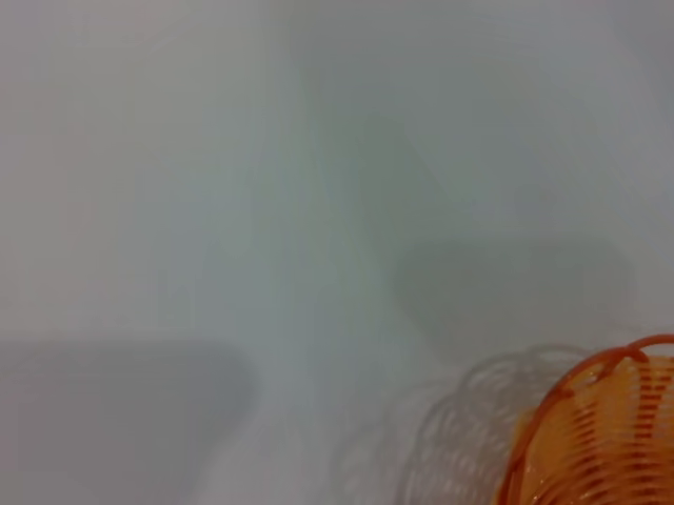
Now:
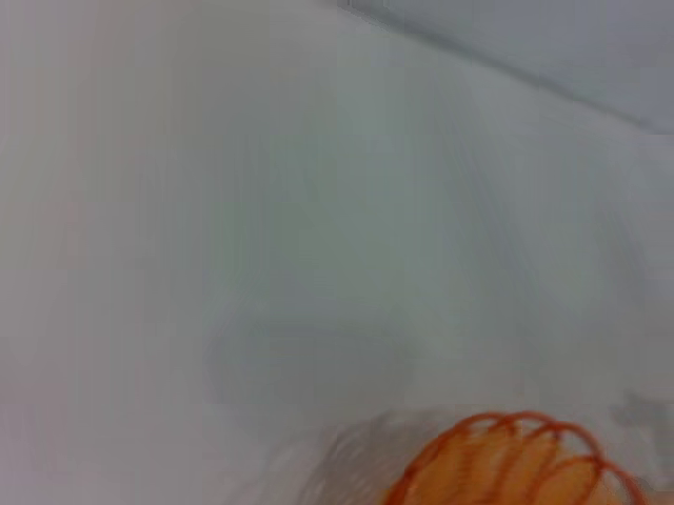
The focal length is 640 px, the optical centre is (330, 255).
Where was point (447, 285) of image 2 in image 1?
out of view
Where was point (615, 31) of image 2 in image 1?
out of view
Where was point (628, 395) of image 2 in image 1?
out of view
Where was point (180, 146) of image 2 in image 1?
[416, 127]
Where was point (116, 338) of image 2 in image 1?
[415, 335]
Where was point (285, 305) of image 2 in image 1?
[561, 267]
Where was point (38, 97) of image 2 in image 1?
[284, 117]
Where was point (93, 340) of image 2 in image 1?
[396, 342]
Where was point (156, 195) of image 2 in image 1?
[409, 184]
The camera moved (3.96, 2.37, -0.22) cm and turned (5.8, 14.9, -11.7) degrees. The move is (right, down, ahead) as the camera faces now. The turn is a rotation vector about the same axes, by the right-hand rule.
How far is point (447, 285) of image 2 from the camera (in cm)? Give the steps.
In image 1: out of view, so can't triangulate
Depth ≈ 37.4 cm
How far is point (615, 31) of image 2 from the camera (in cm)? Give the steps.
In image 1: out of view, so can't triangulate
Depth ≈ 51.6 cm
